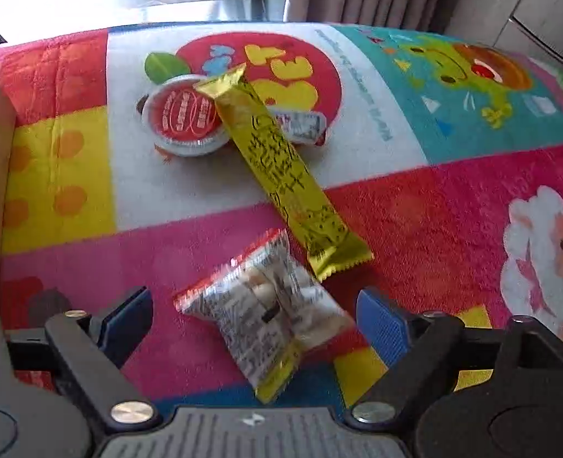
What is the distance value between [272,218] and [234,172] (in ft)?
0.121

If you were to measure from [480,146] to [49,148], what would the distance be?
0.295m

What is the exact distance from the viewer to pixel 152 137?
0.226 meters

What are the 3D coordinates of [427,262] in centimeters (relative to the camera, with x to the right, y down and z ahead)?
(8.5, 2.0, 22.7)

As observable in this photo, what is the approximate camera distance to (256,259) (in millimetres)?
189

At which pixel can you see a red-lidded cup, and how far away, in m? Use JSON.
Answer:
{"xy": [182, 115], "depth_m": 0.234}

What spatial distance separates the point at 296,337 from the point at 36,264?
0.149 meters

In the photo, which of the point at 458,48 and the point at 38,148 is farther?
the point at 458,48

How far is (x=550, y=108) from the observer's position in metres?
0.297

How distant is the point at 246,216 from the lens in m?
0.227

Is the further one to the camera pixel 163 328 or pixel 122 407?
pixel 163 328

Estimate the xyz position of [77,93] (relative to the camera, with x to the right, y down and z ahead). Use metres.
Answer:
(-0.142, -0.093, 0.249)

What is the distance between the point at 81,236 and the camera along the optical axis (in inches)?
8.32

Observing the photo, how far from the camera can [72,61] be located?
10.29 inches

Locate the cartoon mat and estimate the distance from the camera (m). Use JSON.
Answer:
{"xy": [441, 198], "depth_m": 0.244}

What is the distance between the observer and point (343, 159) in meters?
0.247

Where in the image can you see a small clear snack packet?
(265, 314)

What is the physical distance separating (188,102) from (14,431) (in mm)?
219

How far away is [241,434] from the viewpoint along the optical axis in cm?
5.5

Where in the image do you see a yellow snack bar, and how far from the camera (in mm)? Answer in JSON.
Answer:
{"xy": [281, 165], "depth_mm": 217}
